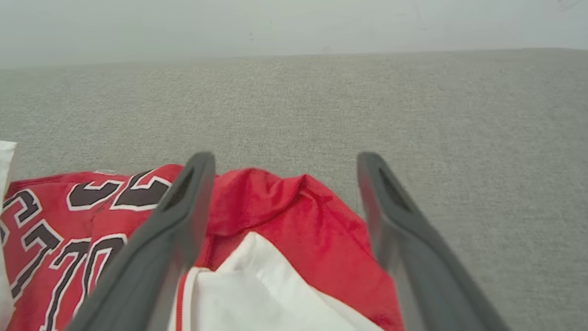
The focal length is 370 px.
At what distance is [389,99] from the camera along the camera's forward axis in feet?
1.094

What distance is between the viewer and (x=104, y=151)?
12.35 inches

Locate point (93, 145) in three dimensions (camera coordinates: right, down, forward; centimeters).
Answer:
(-18.3, -1.8, 32.2)

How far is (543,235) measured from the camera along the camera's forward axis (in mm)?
225

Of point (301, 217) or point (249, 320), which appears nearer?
point (249, 320)

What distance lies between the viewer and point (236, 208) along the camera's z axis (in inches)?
9.12

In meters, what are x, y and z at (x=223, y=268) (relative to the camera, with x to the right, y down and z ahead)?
(-0.036, 0.053, 0.189)

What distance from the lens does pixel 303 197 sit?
24.1cm

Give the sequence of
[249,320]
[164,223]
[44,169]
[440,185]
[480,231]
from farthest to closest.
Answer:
[44,169] → [440,185] → [480,231] → [249,320] → [164,223]

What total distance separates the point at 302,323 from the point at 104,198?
14.4cm

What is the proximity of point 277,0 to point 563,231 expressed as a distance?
0.500 meters

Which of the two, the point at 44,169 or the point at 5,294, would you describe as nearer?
the point at 5,294

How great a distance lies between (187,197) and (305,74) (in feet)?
1.063

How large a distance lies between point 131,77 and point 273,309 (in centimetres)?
35.0

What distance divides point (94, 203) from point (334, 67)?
0.925 ft

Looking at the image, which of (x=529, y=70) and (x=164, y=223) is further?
(x=529, y=70)

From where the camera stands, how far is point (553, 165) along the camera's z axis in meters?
0.264

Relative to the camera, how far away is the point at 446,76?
1.187 feet

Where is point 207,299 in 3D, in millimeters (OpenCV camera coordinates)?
(-42, 65, 180)

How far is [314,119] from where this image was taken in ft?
1.055

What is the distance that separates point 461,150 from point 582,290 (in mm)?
117

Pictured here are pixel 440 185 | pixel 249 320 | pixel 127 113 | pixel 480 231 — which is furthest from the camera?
pixel 127 113

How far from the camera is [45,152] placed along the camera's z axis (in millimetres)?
321
